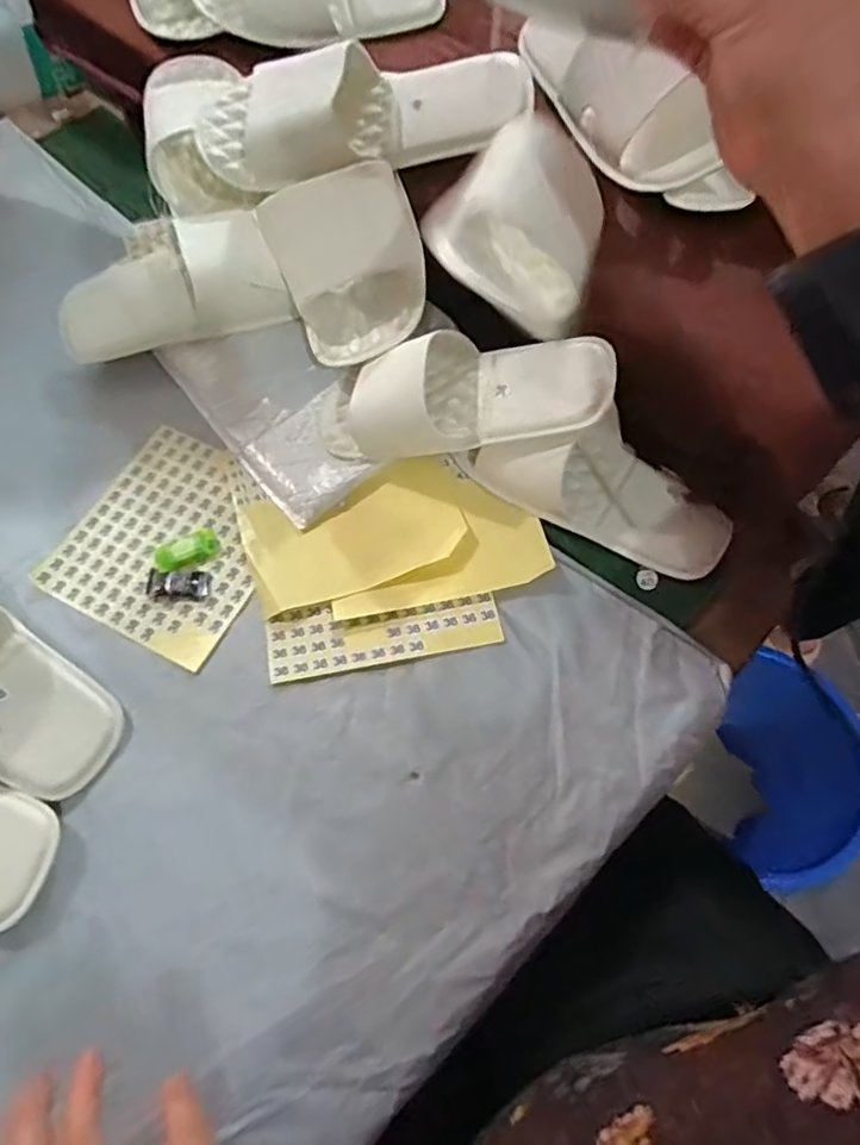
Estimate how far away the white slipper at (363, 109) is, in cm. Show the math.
Edges: (195, 138), (529, 74)
Real size across the line of sight ≈ 27.6 cm
Size in the image = √((529 - 195)² + (138 - 74)²) = 340 px
Focal length ≈ 680 px
Depth = focal length · real size / size in the image = 680 · 27.6 / 340 = 55.2 cm
